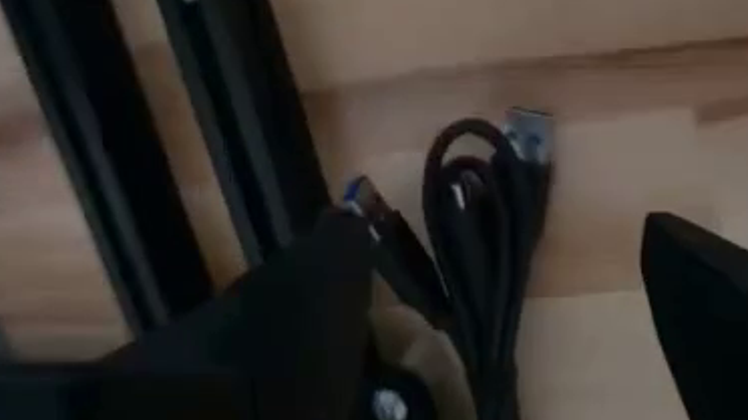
<question>to reach the frame rail @ (196, 49) do the jaws go right?</question>
<answer>No</answer>
<question>Is it an upward or downward move in the gripper's image to point at the frame rail @ (196, 49)?</question>
<answer>up</answer>
<question>Depth of the frame rail @ (196, 49) from the viewer, in inches?</question>
<answer>6.3</answer>
